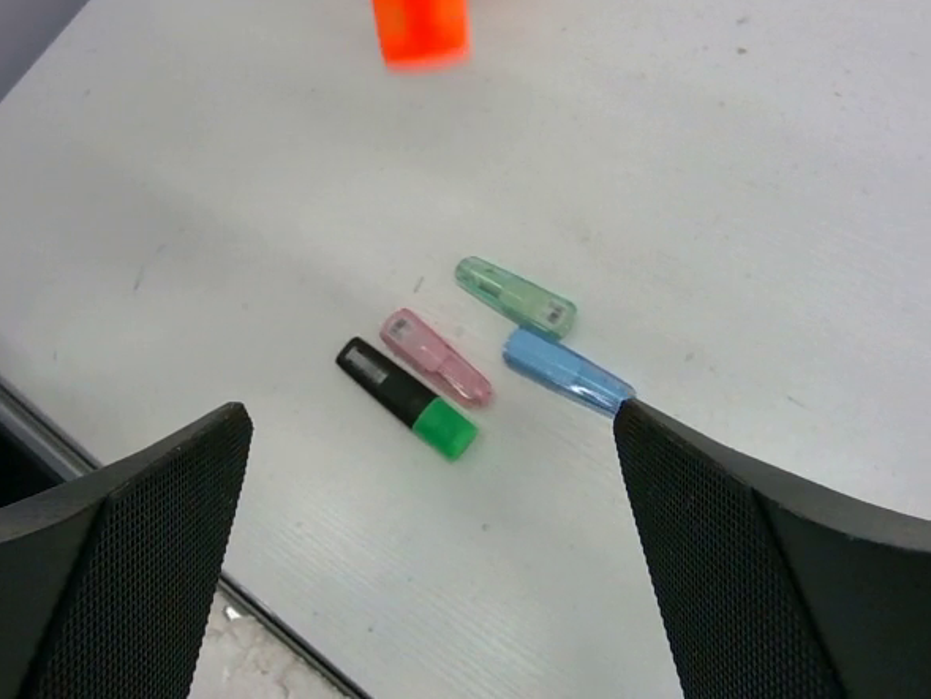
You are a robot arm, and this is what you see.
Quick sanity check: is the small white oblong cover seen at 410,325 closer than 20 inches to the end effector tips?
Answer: I can't tell, because I don't see any small white oblong cover.
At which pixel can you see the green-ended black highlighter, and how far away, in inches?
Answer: 408,397, 15.2 inches
